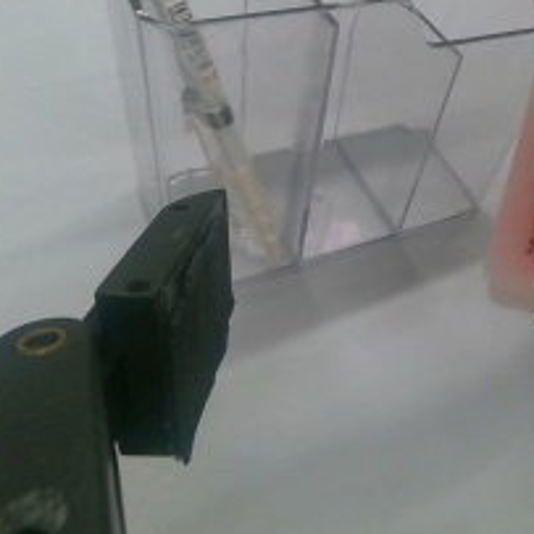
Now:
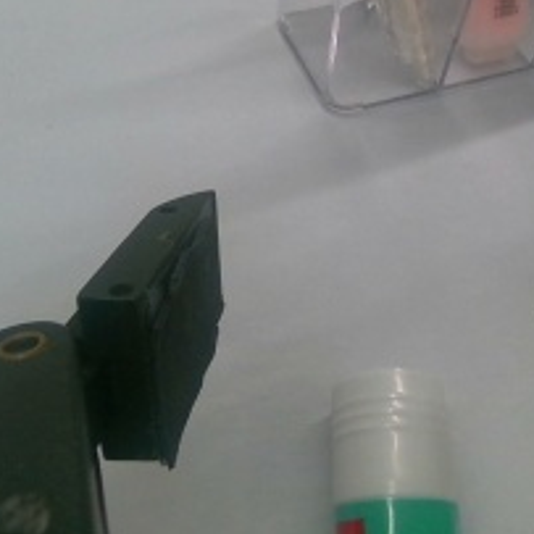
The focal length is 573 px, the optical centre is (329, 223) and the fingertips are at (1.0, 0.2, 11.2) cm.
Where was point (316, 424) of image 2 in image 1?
out of view
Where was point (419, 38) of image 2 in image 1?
[263, 221]
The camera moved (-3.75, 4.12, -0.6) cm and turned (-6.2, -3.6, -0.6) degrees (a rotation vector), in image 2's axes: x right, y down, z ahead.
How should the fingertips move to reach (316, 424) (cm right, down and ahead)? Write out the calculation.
Same point in image 1: out of view, so can't triangulate
Depth by eye: about 13.9 cm
Right of the camera = (x - centre x) * depth / focal length = (316 - 329) * 13.9 / 573 = -0.3 cm
Down from the camera = (y - centre y) * depth / focal length = (424 - 223) * 13.9 / 573 = 4.9 cm
From the fingertips = (right, down, depth) - fingertips = (-0.3, 4.9, 13.9) - (1.0, 0.2, 11.2) = (-1.3, 4.7, 2.7) cm
Would the fingertips close on that exact spot? no
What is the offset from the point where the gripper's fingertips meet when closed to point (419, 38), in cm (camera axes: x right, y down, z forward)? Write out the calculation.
Same point in image 1: (263, 221)
Lens distortion: small
Corrected for the turn = (263, 221) rotated by (6.2, 3.6, 0.6) degrees = (299, 158)
Parallax in x = 299 - 419 = -120 px
Pixels from centre = 299 - 329 = -30 px
Depth = (focal length * move right - pixels from centre * move ahead) / parallax = (573 * (-3.75) - (-30) * (-0.6)) / (-120) = (-2148.75 - 18) / (-120) = -2166.75 / (-120) = 18.1 cm
Right of the camera = (x - centre x) * depth / focal length = (419 - 329) * 18.1 / 573 = 2.8 cm
Down from the camera = (y - centre y) * depth / focal length = (38 - 223) * 18.1 / 573 = -5.8 cm
From the fingertips = (right, down, depth) - fingertips = (2.8, -5.8, 18.1) - (1.0, 0.2, 11.2) = (1.8, -6.0, 6.9) cm
Would the fingertips close on that exact spot? no
